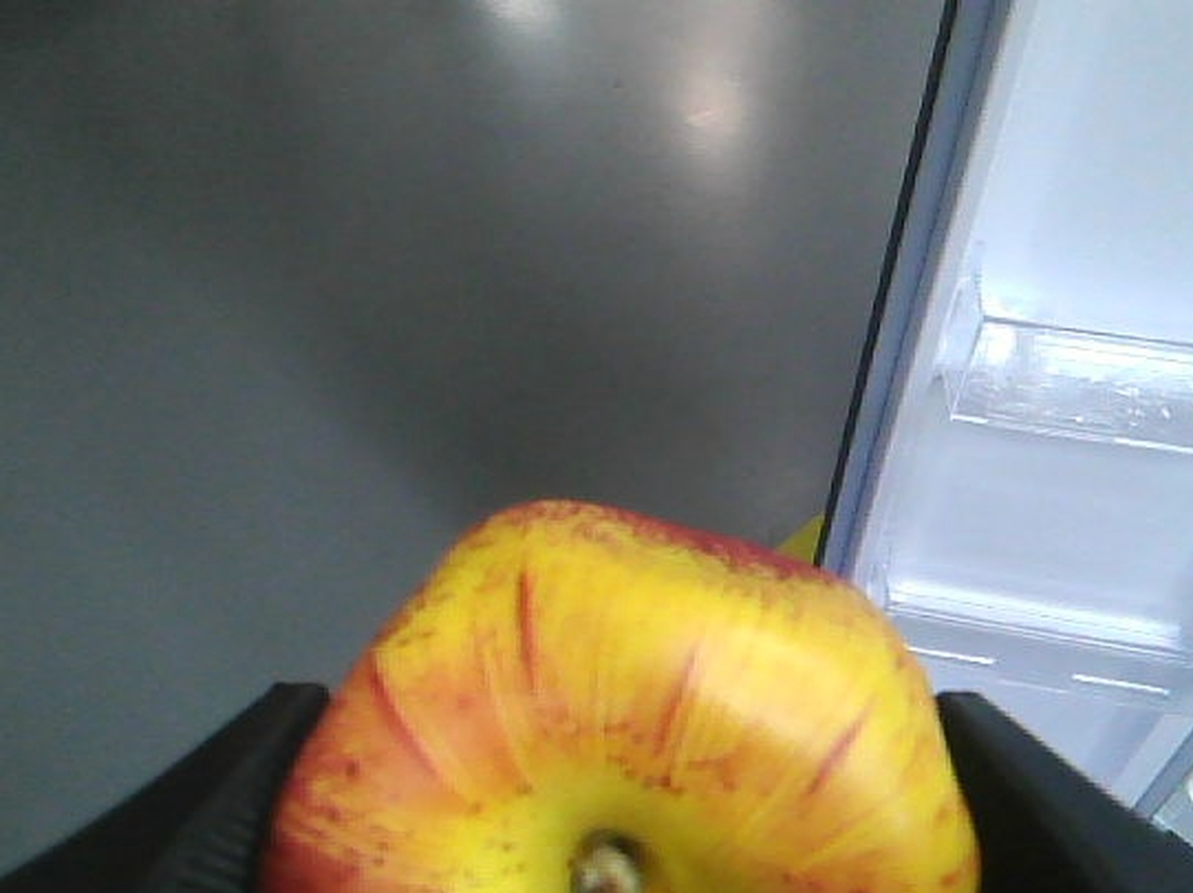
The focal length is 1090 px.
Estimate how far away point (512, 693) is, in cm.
9.7
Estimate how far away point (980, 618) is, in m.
0.89
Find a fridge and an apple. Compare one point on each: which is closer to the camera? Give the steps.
Fridge: pixel (1088, 495), depth ≈ 80.8 cm
Apple: pixel (627, 803), depth ≈ 9.6 cm
Compare the depths: 9.6 < 80.8
Closer: apple
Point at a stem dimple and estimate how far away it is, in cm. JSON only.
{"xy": [607, 872], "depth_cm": 9.6}
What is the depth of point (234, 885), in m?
0.09
